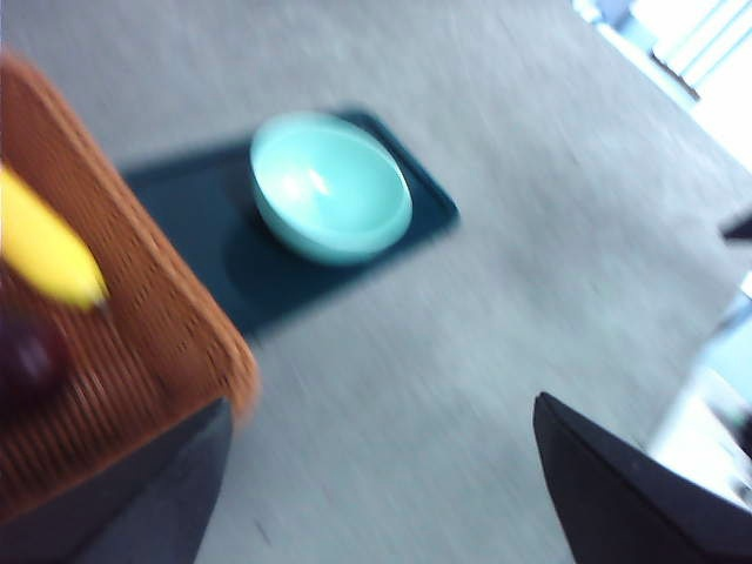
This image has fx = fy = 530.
<question>If we only count the gripper's forward direction, how far is the basket located at (141, 353) from the fingertips?
[A] 17.9 cm [B] 25.4 cm [C] 12.7 cm [D] 8.9 cm</question>
<answer>A</answer>
<question>from the fingertips, is the plum located at (27, 357) under 10 cm away
[A] Yes [B] No</question>
<answer>B</answer>
<question>Looking at the gripper, is the basket located at (141, 353) off to its left or its right?
[A] right [B] left</question>
<answer>B</answer>
